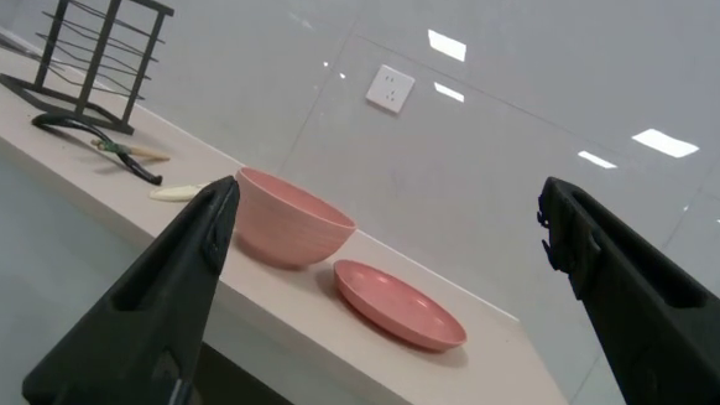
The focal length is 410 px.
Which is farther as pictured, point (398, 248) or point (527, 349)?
point (398, 248)

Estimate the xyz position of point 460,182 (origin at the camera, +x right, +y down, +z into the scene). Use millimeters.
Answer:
(210, -41, 845)

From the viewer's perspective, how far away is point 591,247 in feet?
0.302

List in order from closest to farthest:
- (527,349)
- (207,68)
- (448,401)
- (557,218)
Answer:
(557,218) → (448,401) → (527,349) → (207,68)

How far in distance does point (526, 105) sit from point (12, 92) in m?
0.845

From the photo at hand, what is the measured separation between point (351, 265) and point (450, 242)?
1.432 feet

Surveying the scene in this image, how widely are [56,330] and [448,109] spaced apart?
73.4 centimetres

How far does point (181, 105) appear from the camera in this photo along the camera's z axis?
3.496 ft

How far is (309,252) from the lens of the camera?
386 millimetres

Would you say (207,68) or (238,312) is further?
(207,68)

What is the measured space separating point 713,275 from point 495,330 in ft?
1.426

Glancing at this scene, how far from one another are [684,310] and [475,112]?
2.647 feet

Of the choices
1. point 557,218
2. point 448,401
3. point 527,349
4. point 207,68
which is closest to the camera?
point 557,218

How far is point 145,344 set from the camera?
6.6cm

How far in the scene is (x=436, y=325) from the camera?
1.541 feet

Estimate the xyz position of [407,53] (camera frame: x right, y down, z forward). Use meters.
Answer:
(0.102, -0.321, 0.871)

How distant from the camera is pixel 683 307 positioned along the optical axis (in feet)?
0.248

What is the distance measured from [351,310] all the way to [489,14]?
27.66 inches

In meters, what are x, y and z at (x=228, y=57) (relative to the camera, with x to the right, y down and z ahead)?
(-0.332, -0.363, 1.014)

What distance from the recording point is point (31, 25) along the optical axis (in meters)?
1.111

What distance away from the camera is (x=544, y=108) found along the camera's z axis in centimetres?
79.0

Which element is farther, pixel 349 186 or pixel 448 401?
pixel 349 186

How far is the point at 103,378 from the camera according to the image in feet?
0.195
